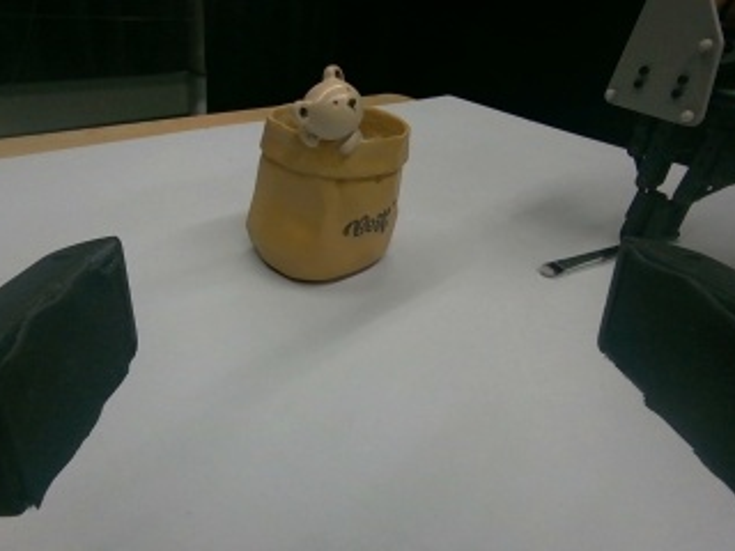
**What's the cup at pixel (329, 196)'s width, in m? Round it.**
0.07 meters wide.

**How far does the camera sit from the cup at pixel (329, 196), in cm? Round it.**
About 24 centimeters.

